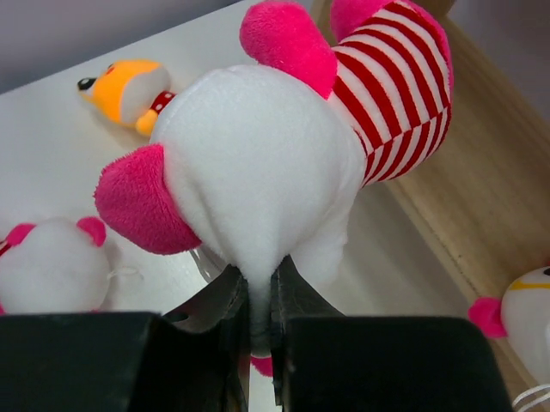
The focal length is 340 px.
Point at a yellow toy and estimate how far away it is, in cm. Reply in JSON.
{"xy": [131, 93], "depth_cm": 44.0}
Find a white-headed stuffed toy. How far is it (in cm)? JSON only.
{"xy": [54, 263], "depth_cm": 35.3}
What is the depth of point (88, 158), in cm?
48.2
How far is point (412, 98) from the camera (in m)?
0.160
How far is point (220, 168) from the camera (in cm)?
10.7
